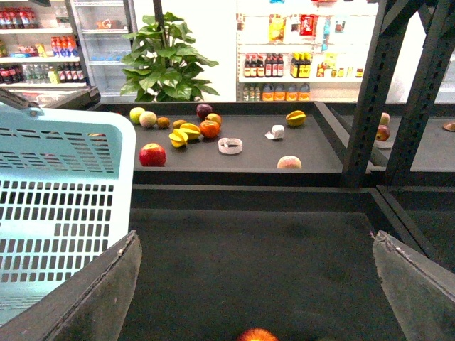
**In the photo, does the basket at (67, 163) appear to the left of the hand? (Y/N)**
Y

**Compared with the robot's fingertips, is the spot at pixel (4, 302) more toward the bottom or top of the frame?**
bottom

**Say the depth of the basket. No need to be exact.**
45 cm

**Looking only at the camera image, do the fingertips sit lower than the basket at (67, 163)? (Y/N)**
Y

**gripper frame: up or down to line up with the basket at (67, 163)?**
down

